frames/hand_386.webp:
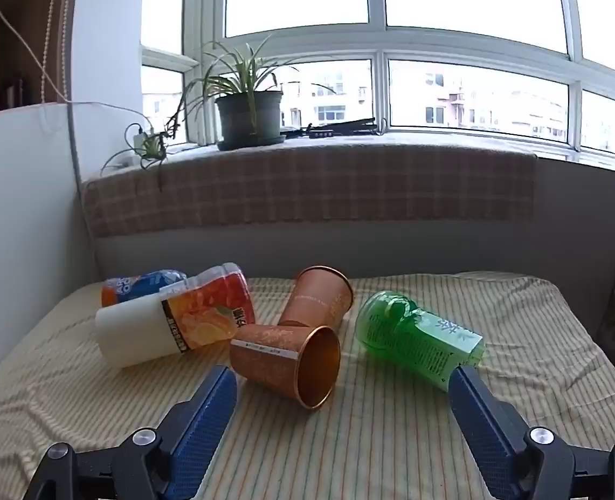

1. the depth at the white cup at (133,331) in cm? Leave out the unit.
31.3
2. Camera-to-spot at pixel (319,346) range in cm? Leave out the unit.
29.0
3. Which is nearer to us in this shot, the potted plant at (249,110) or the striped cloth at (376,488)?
striped cloth
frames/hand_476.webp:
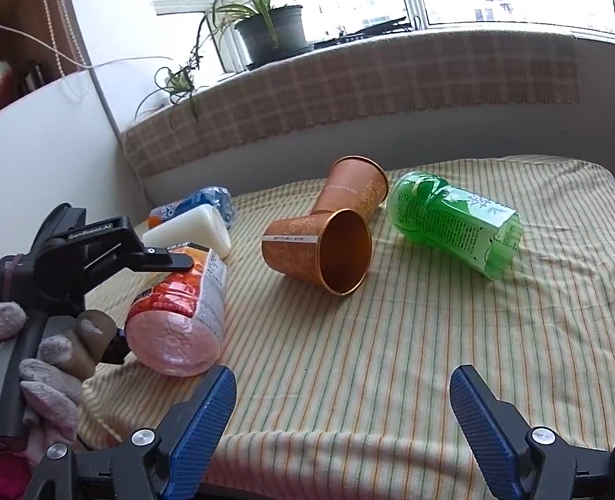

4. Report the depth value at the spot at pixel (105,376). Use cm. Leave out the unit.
29.4
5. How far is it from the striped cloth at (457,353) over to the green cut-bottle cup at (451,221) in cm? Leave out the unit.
10.4
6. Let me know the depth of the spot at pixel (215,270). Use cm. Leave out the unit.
28.0
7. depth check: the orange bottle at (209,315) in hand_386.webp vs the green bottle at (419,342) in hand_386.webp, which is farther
orange bottle
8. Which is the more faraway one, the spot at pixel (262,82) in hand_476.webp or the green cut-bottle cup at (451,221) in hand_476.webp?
spot at pixel (262,82) in hand_476.webp
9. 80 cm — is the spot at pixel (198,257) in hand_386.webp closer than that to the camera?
yep
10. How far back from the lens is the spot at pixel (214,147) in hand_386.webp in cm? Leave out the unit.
79.4
